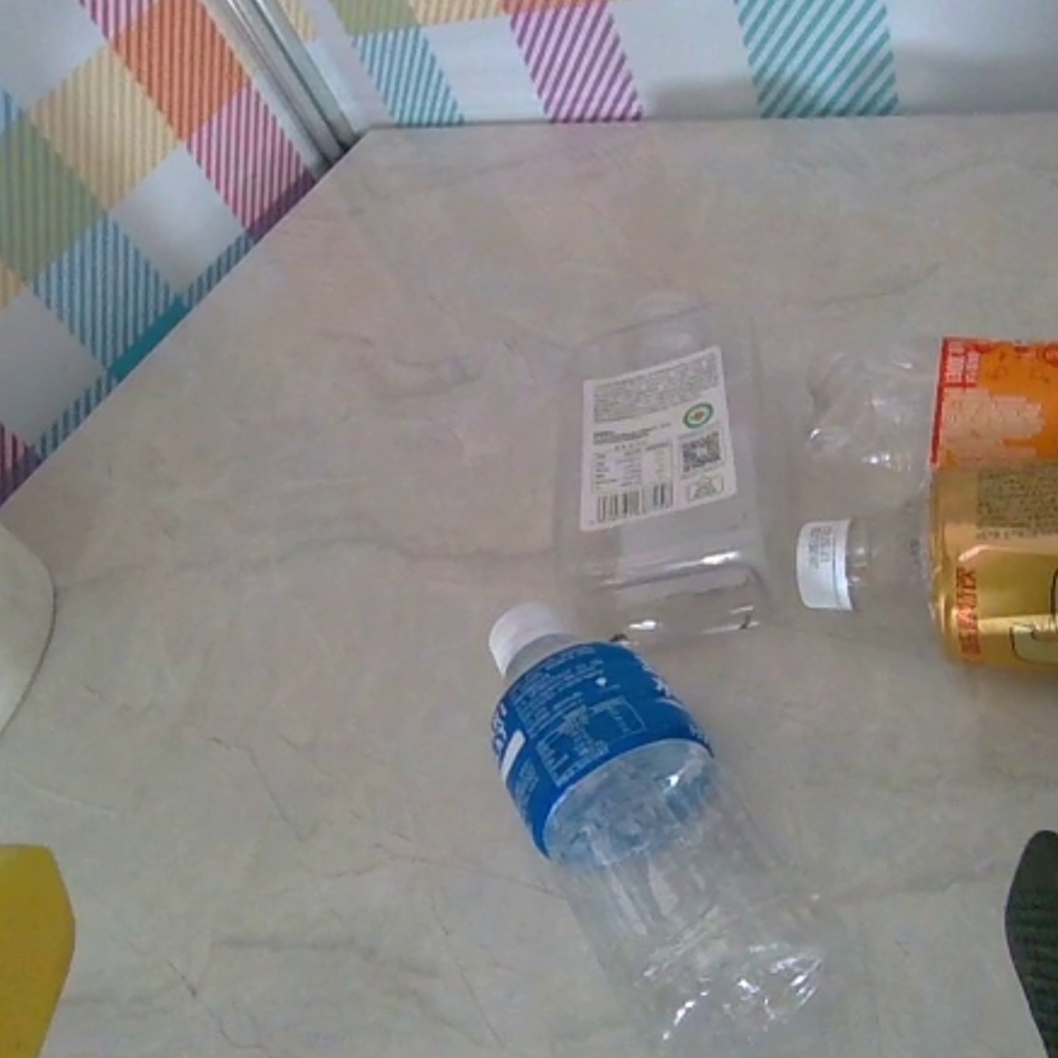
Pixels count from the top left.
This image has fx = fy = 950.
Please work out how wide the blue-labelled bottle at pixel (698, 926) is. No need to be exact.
Around 67 mm
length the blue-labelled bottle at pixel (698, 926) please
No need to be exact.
Around 167 mm
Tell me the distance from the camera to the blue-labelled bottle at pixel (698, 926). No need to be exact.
Around 303 mm
